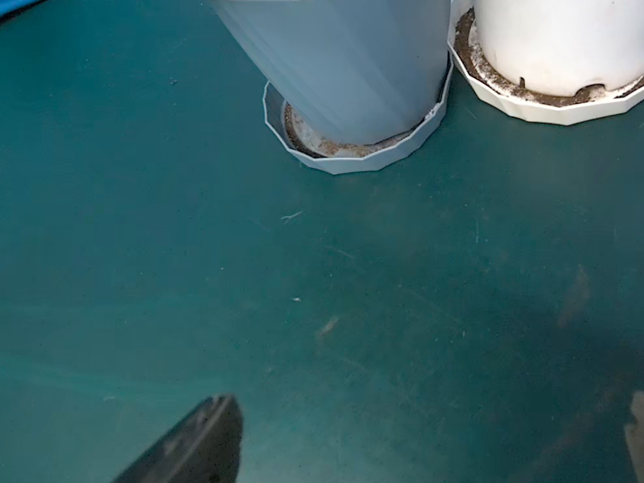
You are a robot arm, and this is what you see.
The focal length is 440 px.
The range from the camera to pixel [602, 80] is 0.24m.
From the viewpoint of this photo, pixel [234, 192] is 0.33m away.
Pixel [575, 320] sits 0.21m from the camera.
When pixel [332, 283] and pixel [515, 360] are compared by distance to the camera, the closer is pixel [515, 360].
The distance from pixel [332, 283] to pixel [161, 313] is 0.11m.
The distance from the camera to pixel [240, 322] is 0.28m.
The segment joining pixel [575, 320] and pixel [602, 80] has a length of 0.14m.
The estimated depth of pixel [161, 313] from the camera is 0.31m.
